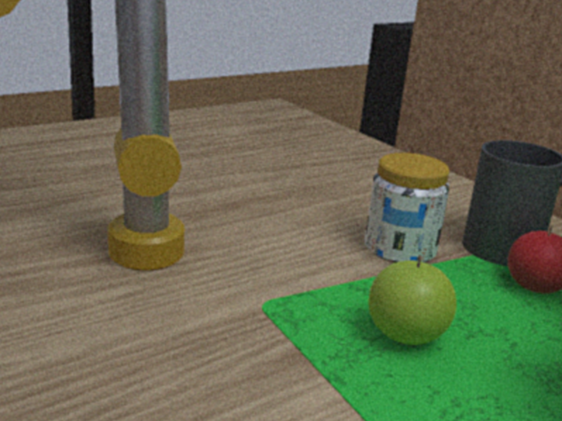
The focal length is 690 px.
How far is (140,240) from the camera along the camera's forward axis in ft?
2.140

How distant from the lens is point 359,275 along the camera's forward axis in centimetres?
69.5

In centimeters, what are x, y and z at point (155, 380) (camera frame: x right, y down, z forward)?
(-9.4, 12.8, 51.7)

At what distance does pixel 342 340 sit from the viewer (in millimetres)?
584

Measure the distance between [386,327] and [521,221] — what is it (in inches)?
9.16

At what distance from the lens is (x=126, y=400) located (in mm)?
494

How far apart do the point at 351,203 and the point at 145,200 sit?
303 millimetres

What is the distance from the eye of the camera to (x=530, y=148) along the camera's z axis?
2.501 ft

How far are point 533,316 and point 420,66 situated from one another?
0.909 metres

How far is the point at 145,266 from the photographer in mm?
661

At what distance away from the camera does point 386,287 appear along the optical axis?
56.4cm

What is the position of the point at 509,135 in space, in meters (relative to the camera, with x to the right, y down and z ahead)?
(0.427, -0.140, 1.315)

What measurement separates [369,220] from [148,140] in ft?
0.824

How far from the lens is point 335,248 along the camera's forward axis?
746 millimetres

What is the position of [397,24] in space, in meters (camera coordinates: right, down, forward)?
(0.414, -0.659, 2.479)

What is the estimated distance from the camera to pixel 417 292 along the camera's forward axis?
553mm
